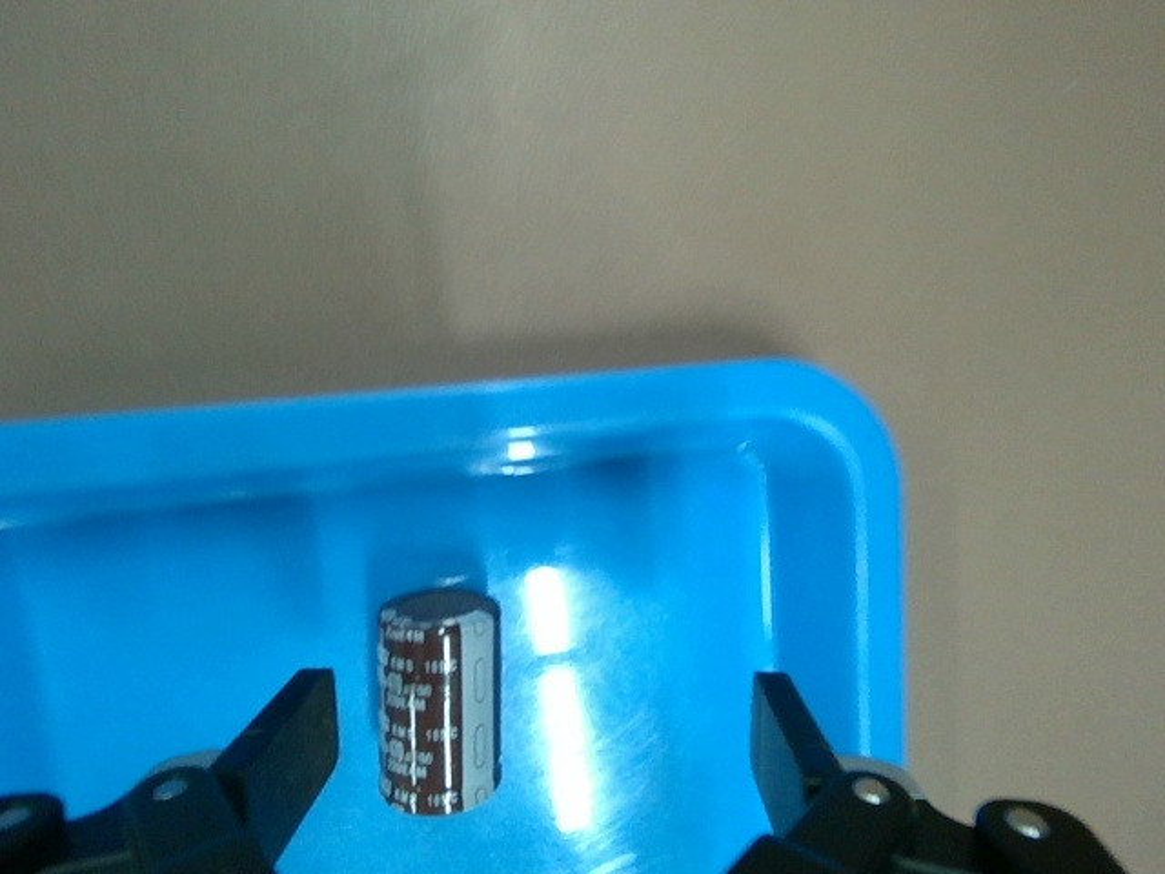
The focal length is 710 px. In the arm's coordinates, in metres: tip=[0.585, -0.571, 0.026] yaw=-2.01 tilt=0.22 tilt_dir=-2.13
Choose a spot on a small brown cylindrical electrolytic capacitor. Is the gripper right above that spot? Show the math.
Small brown cylindrical electrolytic capacitor: at (439, 700)
Spot straight below the gripper: (526, 658)
Error right in the picture ~ -0.024 m
Error up in the picture ~ 0.005 m (measured in the arm's xy plane; from this camera angle, the point appears below the landing spot)
Picture right, in the arm's axes = (cos(yaw), sin(yaw)) = (cos(-2.01), sin(-2.01)) = (-0.425, -0.905)
Picture up, in the arm's axes = (-sin(yaw), cos(yaw)) = (0.905, -0.425)
Move = error right * picture right + error up * picture up = -0.024 * (-0.425, -0.905) + 0.005 * (0.905, -0.425) = (0.015, 0.020) m
Target = tip + move = (0.585, -0.571) + (0.015, 0.020) = (0.600, -0.551) m
Length of the move = sqrt(0.015**2 + 0.020**2) = 0.025 m
Lined up (within 0.02 m)? 0.025 >= 0.02, so no
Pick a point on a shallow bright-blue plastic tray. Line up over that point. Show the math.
Shallow bright-blue plastic tray: at (838, 439)
Spot straight below the gripper: (526, 658)
Error right in the picture ~ 0.074 m
Error up in the picture ~ 0.060 m
Picture right, in the arm's axes = (cos(yaw), sin(yaw)) = (cos(-2.01), sin(-2.01)) = (-0.425, -0.905)
Picture up, in the arm's axes = (-sin(yaw), cos(yaw)) = (0.905, -0.425)
Move = error right * picture right + error up * picture up = 0.074 * (-0.425, -0.905) + 0.060 * (0.905, -0.425) = (0.023, -0.092) m
Target = tip + move = (0.585, -0.571) + (0.023, -0.092) = (0.608, -0.663) m
Length of the move = sqrt(0.023**2 + (-0.092)**2) = 0.095 m
Lined up already (within 0.02 m)? 0.095 >= 0.02, so no
